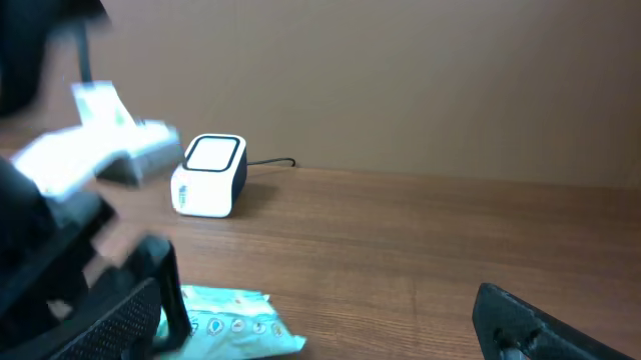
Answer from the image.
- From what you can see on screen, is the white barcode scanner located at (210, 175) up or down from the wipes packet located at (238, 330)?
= up
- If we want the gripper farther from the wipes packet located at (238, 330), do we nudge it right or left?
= right
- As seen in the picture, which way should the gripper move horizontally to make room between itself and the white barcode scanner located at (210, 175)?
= right
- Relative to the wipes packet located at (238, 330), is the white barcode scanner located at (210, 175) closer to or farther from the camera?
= farther
